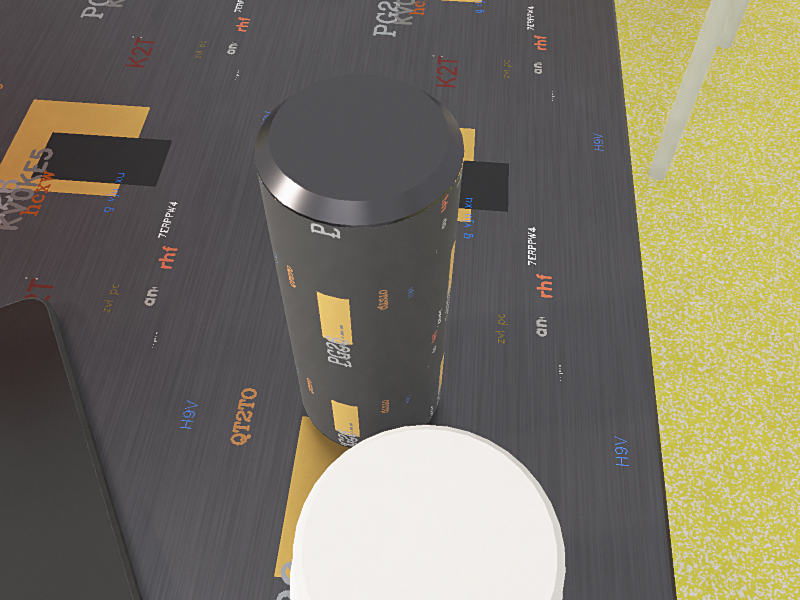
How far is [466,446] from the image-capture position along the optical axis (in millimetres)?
179

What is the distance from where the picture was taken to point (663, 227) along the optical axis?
4.060 ft

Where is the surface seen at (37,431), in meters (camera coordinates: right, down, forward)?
(-0.131, 0.048, 0.291)

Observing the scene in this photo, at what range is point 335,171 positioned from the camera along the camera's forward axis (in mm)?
193

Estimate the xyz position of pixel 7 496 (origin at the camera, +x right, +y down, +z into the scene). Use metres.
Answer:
(-0.135, 0.068, 0.277)

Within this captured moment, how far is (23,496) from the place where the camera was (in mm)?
277

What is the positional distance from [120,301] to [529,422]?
174 mm

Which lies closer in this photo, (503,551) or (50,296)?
(503,551)

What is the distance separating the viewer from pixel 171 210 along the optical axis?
0.363 m

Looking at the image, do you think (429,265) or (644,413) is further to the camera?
(644,413)

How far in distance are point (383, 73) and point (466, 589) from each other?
311 millimetres

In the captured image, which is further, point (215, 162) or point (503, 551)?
point (215, 162)

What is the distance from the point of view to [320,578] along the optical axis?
0.532 ft

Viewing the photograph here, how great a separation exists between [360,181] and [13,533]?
0.179 meters

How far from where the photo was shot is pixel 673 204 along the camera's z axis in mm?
1265

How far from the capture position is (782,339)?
44.17 inches

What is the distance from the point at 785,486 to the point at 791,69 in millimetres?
823

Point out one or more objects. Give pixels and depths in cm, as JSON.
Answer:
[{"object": "can", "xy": [363, 246], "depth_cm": 19.5}]
